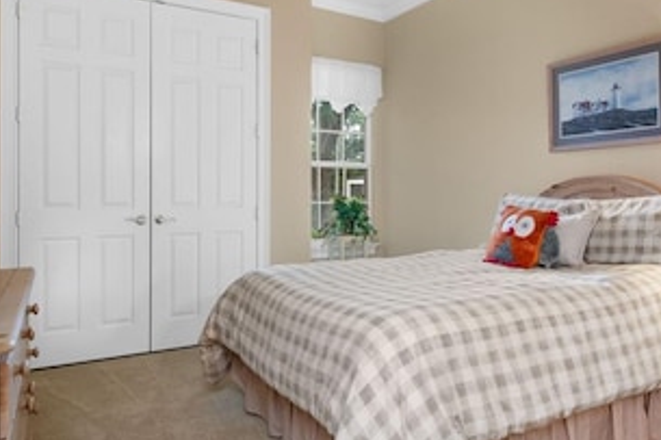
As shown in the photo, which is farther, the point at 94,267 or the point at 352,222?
the point at 352,222

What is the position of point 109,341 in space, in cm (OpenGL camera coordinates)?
(-141, -77, -372)

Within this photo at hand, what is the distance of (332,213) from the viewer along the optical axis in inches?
205

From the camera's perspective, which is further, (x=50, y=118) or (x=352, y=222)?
(x=352, y=222)

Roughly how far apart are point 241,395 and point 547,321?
67.1 inches

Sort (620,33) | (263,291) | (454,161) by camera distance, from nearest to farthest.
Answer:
(263,291) < (620,33) < (454,161)

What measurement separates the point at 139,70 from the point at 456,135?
2.48 m

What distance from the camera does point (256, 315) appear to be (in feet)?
8.39

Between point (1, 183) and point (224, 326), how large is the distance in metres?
1.66

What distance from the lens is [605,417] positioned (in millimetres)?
2183

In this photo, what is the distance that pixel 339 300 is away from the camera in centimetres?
218

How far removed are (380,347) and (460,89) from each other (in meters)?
3.22

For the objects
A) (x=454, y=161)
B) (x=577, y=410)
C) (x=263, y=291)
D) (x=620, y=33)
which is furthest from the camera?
(x=454, y=161)

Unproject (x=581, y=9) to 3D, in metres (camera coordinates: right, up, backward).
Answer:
(1.64, 1.37, -3.42)

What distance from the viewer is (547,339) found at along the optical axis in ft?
6.57

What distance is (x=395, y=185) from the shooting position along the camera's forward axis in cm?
527

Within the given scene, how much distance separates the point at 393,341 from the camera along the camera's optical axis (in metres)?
1.79

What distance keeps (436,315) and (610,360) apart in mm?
777

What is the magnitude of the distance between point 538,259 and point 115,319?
267 centimetres

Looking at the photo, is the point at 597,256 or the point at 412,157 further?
the point at 412,157

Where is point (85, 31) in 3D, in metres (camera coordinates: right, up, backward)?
(-1.55, 1.21, -3.56)

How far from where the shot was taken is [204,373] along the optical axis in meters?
3.04

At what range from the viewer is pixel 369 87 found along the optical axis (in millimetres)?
5310
